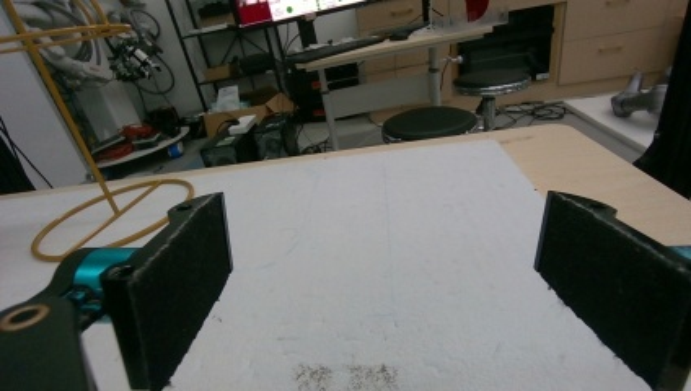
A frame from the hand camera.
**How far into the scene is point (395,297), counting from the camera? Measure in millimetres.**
around 218mm

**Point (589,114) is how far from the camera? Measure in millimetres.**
around 1915mm

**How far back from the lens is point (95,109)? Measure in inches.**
around 99.0in

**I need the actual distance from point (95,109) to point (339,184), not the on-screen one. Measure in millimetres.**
around 2859mm

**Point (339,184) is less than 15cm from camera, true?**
no

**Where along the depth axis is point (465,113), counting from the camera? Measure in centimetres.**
around 117.9cm

